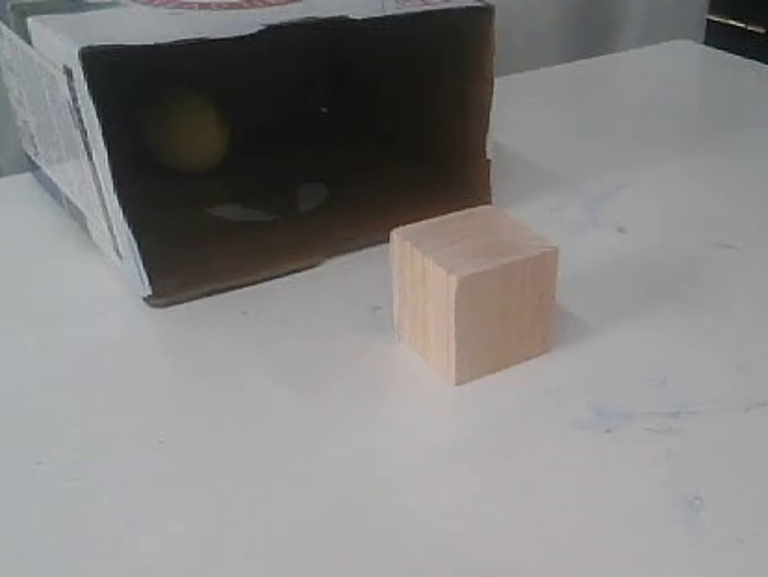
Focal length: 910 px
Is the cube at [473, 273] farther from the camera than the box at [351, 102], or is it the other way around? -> The box.
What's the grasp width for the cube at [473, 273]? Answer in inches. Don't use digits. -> Three inches.
